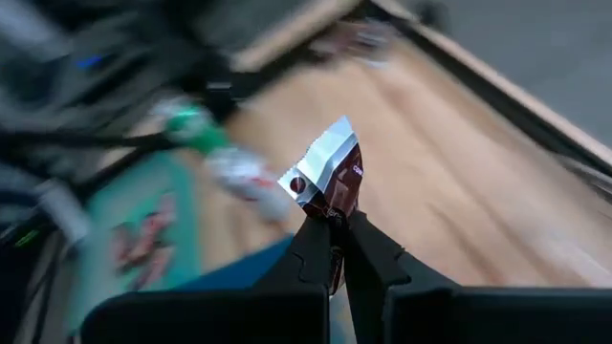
Q: Looking at this photo, would you say pixel column 502, row 263 is nearer to the camera than pixel column 451, row 132? Write 1 for yes and 0 for no.
A: 1
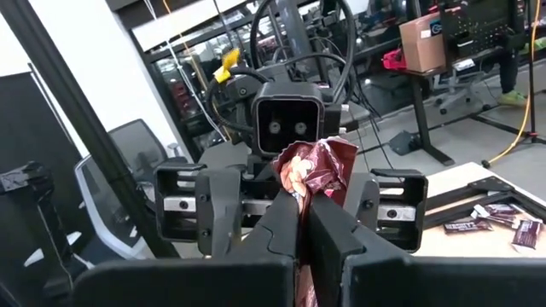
Q: Looking at this photo, would you say pixel column 206, row 246 is nearer to the camera than pixel column 115, row 96? Write 1 for yes and 0 for no.
A: 1
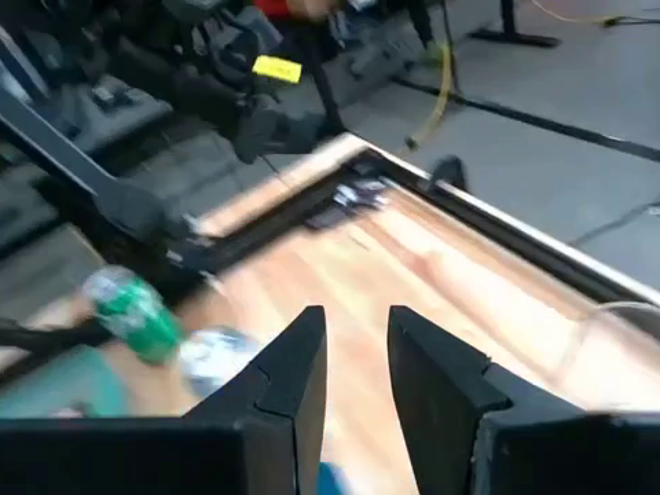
Q: Looking at this photo, would you say pixel column 154, row 233 is nearer to the camera than pixel column 153, row 114? Write 1 for yes and 0 for no.
A: 1
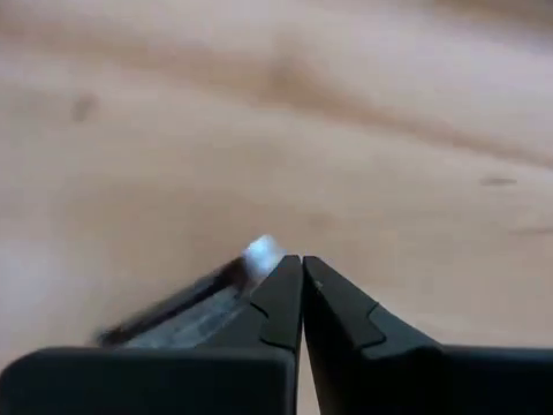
Q: Looking at this photo, would you say pixel column 144, row 158 is nearer to the camera than pixel column 510, row 273? Write 1 for yes and 0 for no.
A: 1
